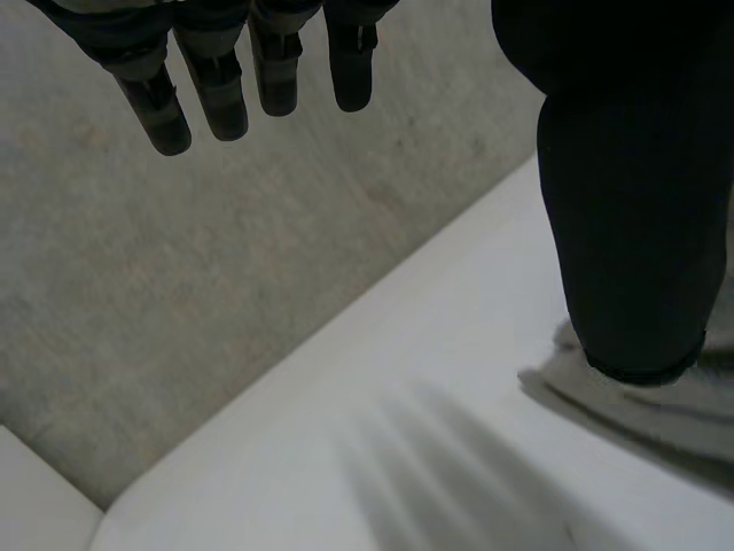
[INFO] lens-to-pixel (196, 161) distance (centimetres): 61.8
[INFO] pixel (247, 211) depth estimate (centimetres): 64.5
[INFO] pixel (192, 440) depth (from camera) (centimetres): 63.7
[INFO] depth of pixel (55, 278) (centimetres): 58.5
[INFO] depth at pixel (530, 115) (centimetres): 75.9
[INFO] pixel (264, 124) observed depth (centimetres): 63.8
